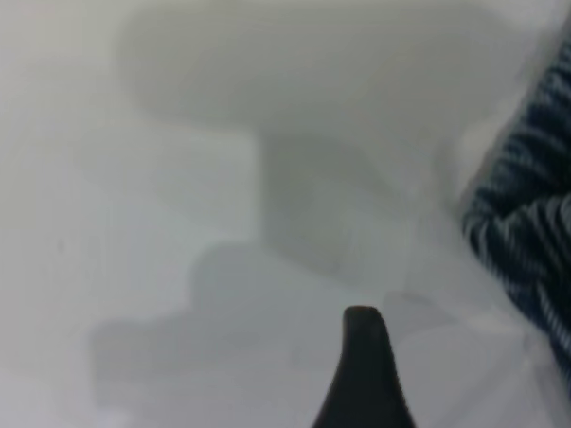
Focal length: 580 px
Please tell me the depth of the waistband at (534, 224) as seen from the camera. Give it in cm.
12.7 centimeters
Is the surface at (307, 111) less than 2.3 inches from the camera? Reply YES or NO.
NO
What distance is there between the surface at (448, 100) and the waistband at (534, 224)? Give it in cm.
3.7 centimeters
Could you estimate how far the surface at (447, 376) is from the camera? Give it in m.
0.155 meters
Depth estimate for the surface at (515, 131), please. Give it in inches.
5.5 inches
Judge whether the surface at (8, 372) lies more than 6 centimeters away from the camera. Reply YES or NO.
YES
